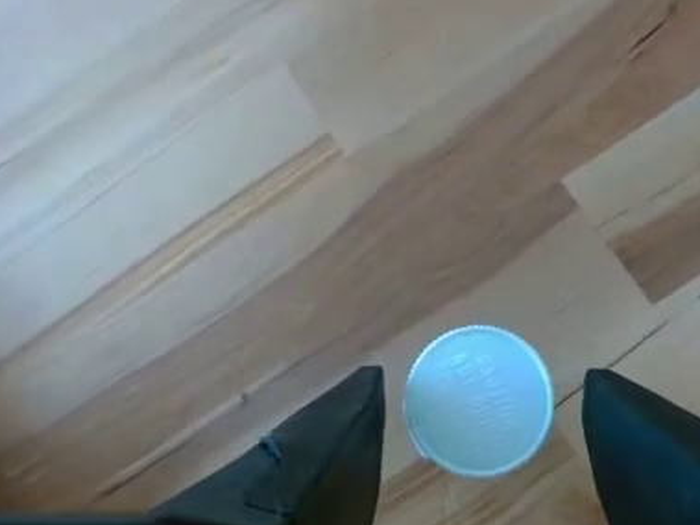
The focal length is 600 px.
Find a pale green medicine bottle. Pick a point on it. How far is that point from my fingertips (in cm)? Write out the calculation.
Where the fingertips would meet: at (495, 398), depth: about 11.0 cm
Pale green medicine bottle: at (477, 400), depth: about 10.5 cm
Forward = object depth - fingertip depth = 10.5 - 11.0 = -0.5 cm
Right of the fingertips: about -0.4 cm
Down from the fingertips: about 0.0 cm
Distance = sqrt(forward^2 + right^2 + down^2) = sqrt((-0.5)^2 + (-0.4)^2 + 0.0^2) = 0.6 cm
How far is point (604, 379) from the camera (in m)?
0.100
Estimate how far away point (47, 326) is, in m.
0.182
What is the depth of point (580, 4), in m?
0.180
